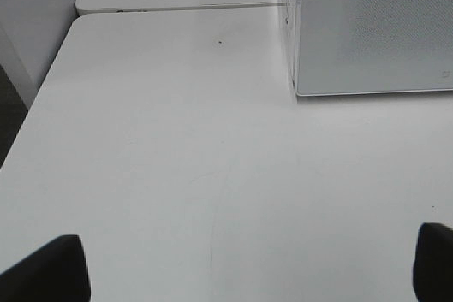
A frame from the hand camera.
Getting the fingertips onto the microwave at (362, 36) requires moving 13 centimetres to the right, 4 centimetres up and 39 centimetres forward.
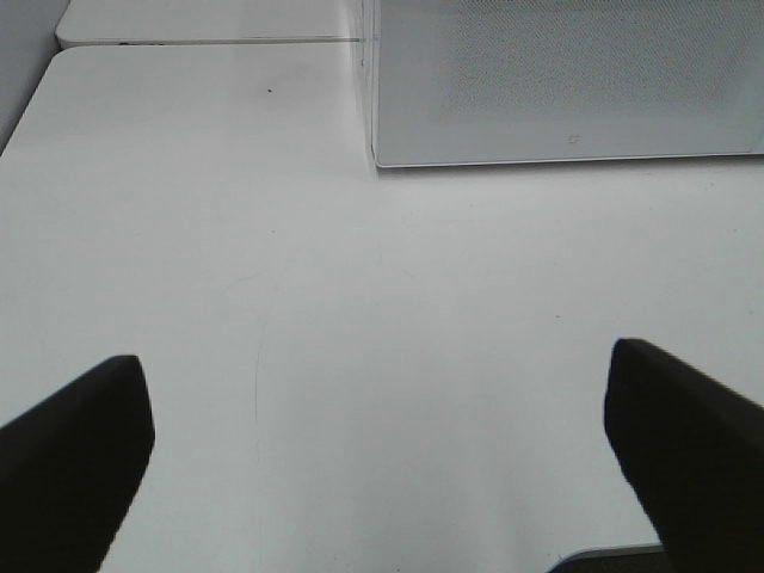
Getting the fingertips onto the microwave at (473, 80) requires moving 8 centimetres to the right, 4 centimetres up and 40 centimetres forward.
